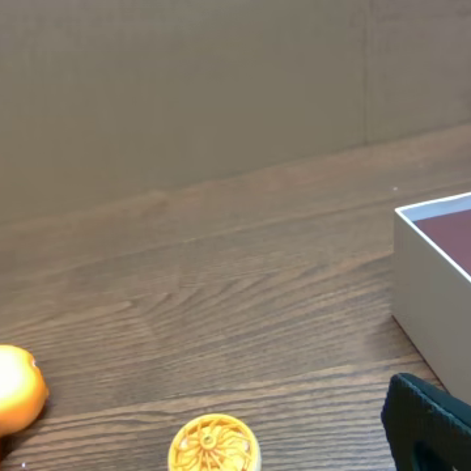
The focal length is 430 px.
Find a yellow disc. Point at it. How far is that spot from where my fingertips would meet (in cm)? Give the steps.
Where the fingertips would meet: at (177, 387), depth ≈ 9.5 cm
Yellow disc: at (215, 442), depth ≈ 23.7 cm
Ahead = object depth - fingertip depth = 23.7 - 9.5 = 14.2 cm
Right of the fingertips ≈ 2.0 cm
Down from the fingertips ≈ 8.1 cm
Straight-line distance = √(ahead² + right² + down²) = √(14.2² + 2.0² + 8.1²) = 16.5 cm
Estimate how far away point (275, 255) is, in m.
0.416
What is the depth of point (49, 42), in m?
0.512
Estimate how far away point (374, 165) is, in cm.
53.3
